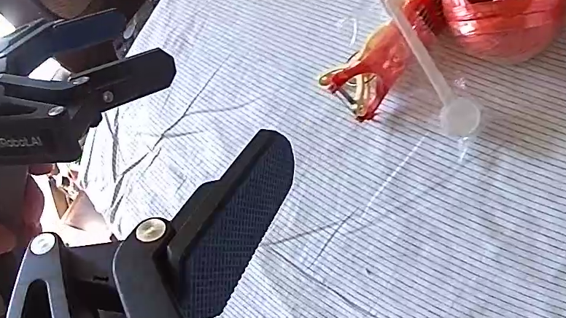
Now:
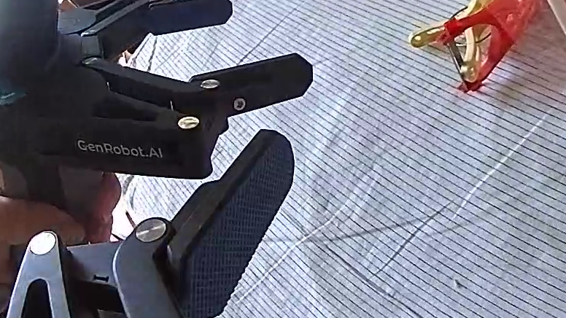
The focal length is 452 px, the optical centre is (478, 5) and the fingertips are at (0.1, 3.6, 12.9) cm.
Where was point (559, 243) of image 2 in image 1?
[438, 238]
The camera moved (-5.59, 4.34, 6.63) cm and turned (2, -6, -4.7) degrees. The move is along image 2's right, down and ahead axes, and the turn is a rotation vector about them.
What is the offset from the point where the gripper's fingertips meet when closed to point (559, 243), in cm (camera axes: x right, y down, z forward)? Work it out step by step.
Match in image 1: (438, 238)
Lens distortion: too large to triangulate
Depth ≈ 21.9 cm
Right of the camera ≈ 4.4 cm
Down from the camera ≈ 13.0 cm
Offset = (right, down, depth) − fingertips = (4.4, 13.0, 21.9) − (0.1, 3.6, 12.9) = (4.3, 9.4, 9.0) cm
Is that point where the fingertips would close? no
